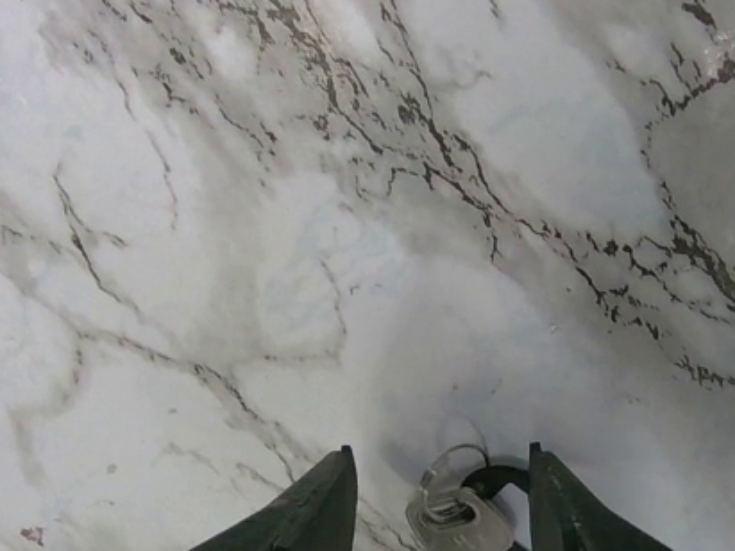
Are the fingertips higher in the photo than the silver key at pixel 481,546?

yes

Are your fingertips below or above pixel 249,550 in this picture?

above

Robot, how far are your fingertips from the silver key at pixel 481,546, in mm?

31 millimetres

